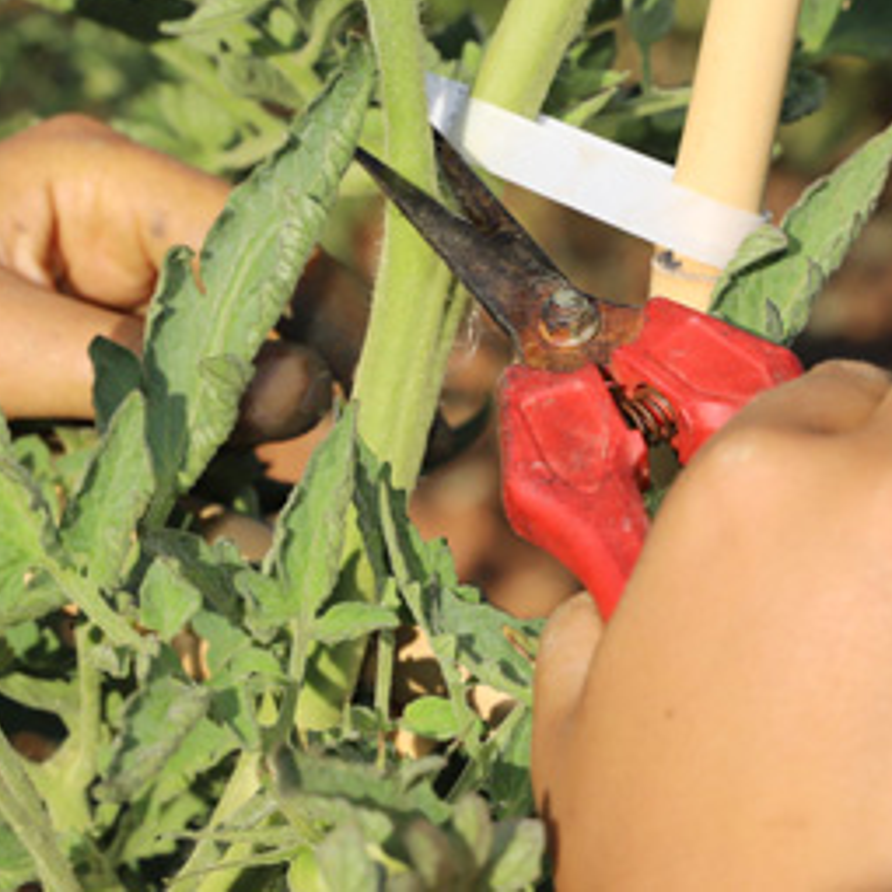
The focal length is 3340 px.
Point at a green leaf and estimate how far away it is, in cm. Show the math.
Location: (243, 281)
Opposite edges: (159, 487), (362, 50)
Span in the image = √((362 - 159)² + (487 - 50)²) = 482 px
Real span ≈ 7.4 cm
Depth = focal length × real span / span in the image = 3340 × 7.4 / 482 = 51.3 cm
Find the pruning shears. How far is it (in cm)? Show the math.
Location: (582, 379)
Opposite edges: (435, 134), (641, 550)
Span in the image = √((641 - 435)² + (550 - 134)²) = 464 px
Real span ≈ 7.4 cm
Depth = focal length × real span / span in the image = 3340 × 7.4 / 464 = 53.3 cm
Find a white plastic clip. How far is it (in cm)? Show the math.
Location: (589, 176)
Opposite edges: (425, 89), (739, 243)
Span in the image = √((739 - 425)² + (243 - 89)²) = 350 px
Real span ≈ 5.7 cm
Depth = focal length × real span / span in the image = 3340 × 5.7 / 350 = 54.4 cm
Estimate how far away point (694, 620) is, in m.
0.471
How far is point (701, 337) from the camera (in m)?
0.529
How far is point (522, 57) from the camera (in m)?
0.537
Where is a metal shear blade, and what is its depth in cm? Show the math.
Location: (508, 267)
Opposite edges: (358, 148), (606, 362)
Span in the image = √((606 - 358)² + (362 - 148)²) = 328 px
Real span ≈ 5.2 cm
Depth = focal length × real span / span in the image = 3340 × 5.2 / 328 = 53.0 cm
